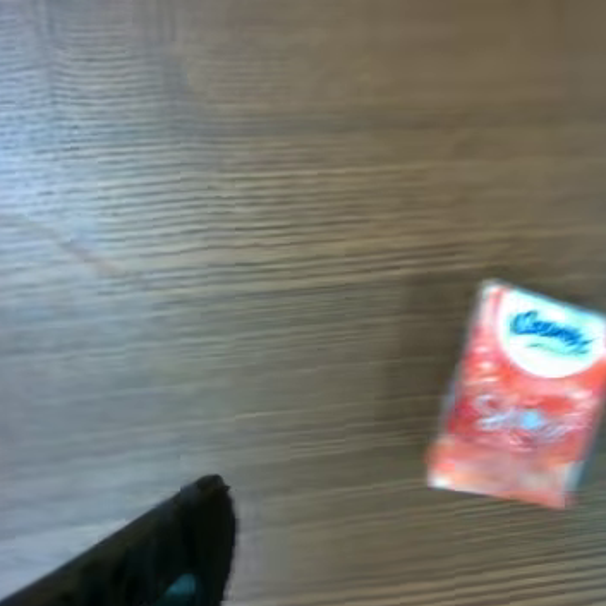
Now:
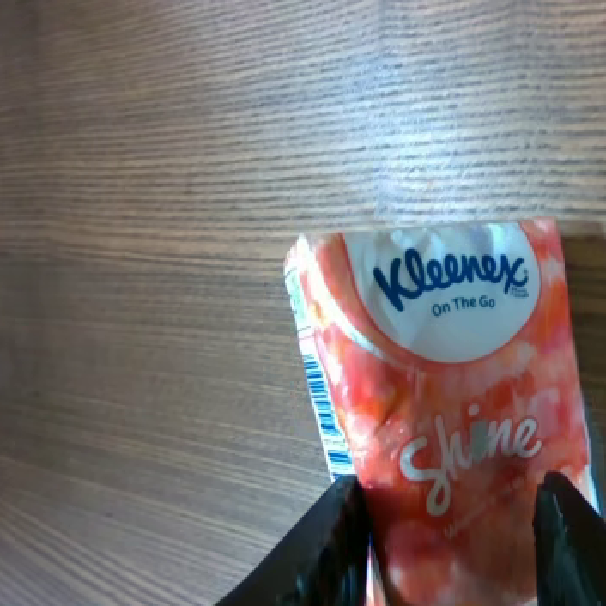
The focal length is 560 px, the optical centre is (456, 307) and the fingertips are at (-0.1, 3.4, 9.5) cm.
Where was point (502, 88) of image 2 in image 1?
[171, 148]
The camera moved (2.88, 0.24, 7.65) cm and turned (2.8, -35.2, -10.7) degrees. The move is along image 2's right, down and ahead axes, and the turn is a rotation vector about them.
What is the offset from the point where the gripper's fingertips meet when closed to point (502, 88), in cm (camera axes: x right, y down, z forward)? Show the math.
Match in image 1: (171, 148)
Lens distortion: small
Corrected for the turn = (171, 148) rotated by (-2.8, 35.2, 10.7) degrees = (564, 176)
Disparity in y = 176 − 88 = 88 px
Pixels from centre = 176 − 307 = -131 px
Depth = (focal length × move down − pixels from centre × move ahead) / disparity = (560 × 0.24 − (-131) × 7.65) / 88 = (134.4 − (-1002.15)) / 88 = 1136.55 / 88 = 12.9 cm
Right of the camera = (x − centre x) × depth / focal length = (502 − 456) × 12.9 / 560 = 1.1 cm
Down from the camera = (y − centre y) × depth / focal length = (88 − 307) × 12.9 / 560 = -5.0 cm
From the fingertips = (right, down, depth) − fingertips = (1.1, -5.0, 12.9) − (-0.1, 3.4, 9.5) = (1.2, -8.4, 3.4) cm
Between the fingers? no
